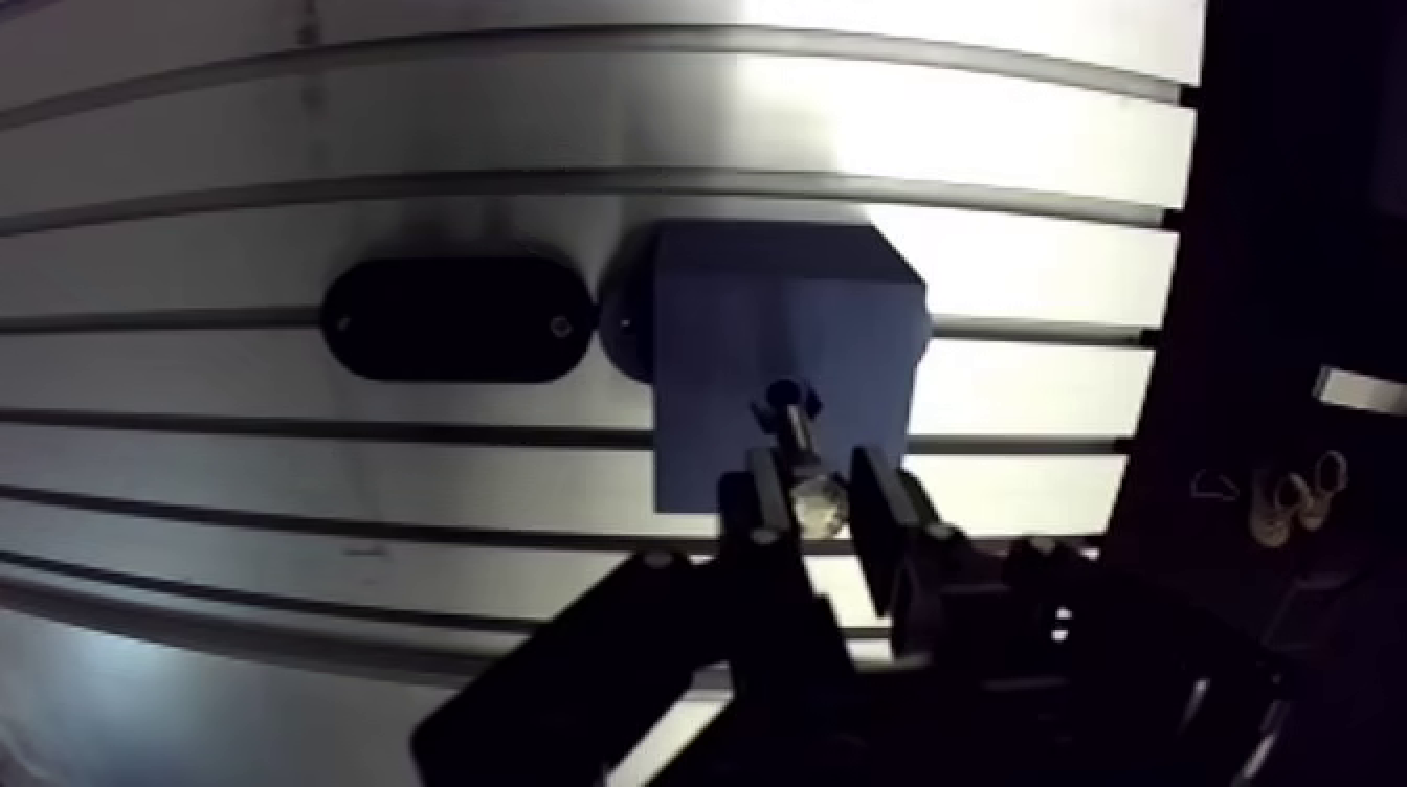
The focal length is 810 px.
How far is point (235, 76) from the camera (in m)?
0.254
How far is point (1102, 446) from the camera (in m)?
0.313
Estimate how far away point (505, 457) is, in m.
0.317
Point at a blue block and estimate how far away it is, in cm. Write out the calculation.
Pixel: (788, 298)
Edges: (654, 367), (916, 367)
Apparent size = 916 − 654 = 262 px
Real size ≈ 7.3 cm
Distance from the camera = focal length × real size / apparent size = 810 × 7.3 / 262 = 22.6 cm
